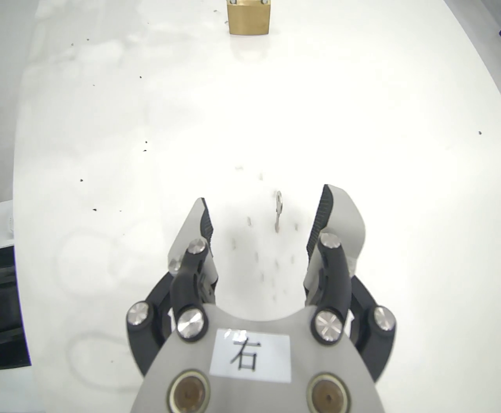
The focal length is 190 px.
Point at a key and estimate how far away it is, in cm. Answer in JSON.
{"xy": [279, 194], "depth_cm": 16.8}
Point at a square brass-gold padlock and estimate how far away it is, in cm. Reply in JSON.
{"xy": [247, 16], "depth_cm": 18.8}
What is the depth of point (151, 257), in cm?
15.7
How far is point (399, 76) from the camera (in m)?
0.201
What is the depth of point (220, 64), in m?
0.199
